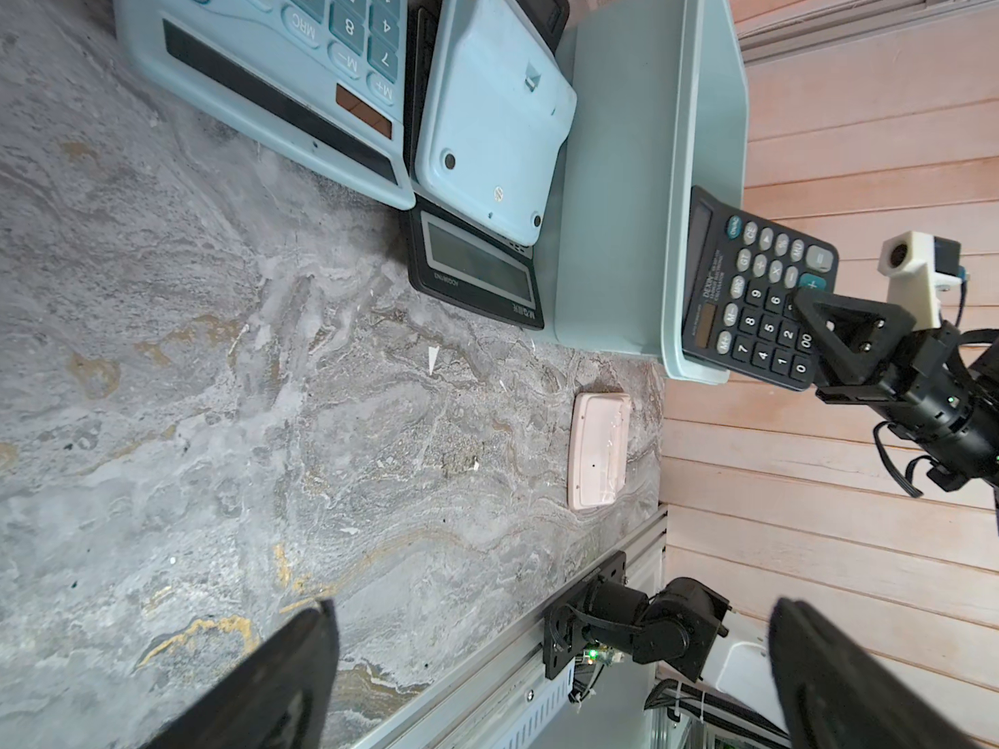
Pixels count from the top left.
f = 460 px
Measured from the fingertips, the blue calculator seen at (262, 29) is 0.231 m away.
